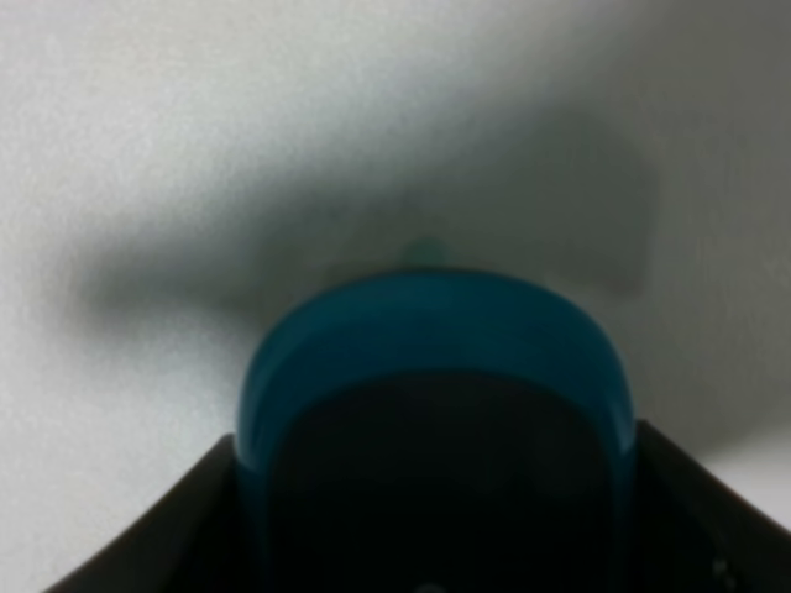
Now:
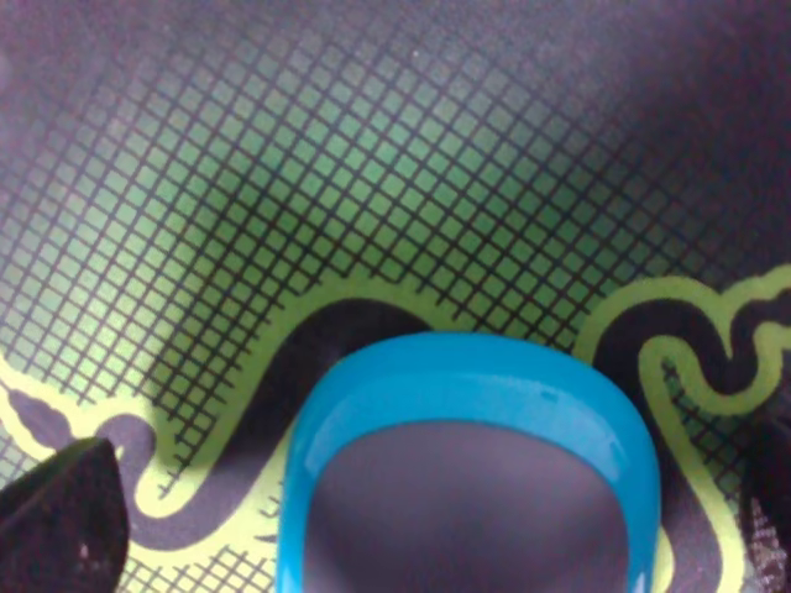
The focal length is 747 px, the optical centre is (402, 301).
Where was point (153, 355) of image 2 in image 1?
out of view
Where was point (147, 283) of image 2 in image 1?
out of view
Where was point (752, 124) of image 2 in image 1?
out of view
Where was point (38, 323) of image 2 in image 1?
out of view
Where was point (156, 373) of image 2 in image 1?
out of view
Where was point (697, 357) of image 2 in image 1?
out of view
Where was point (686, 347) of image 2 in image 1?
out of view
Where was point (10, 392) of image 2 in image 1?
out of view
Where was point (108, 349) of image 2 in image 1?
out of view
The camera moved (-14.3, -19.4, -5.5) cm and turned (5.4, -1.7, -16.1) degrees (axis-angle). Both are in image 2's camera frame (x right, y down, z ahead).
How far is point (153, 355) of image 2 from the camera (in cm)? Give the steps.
Match in image 1: out of view, so can't triangulate
Depth ≈ 12.9 cm
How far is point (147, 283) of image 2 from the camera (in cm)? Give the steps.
Match in image 1: out of view, so can't triangulate
Depth ≈ 12.5 cm
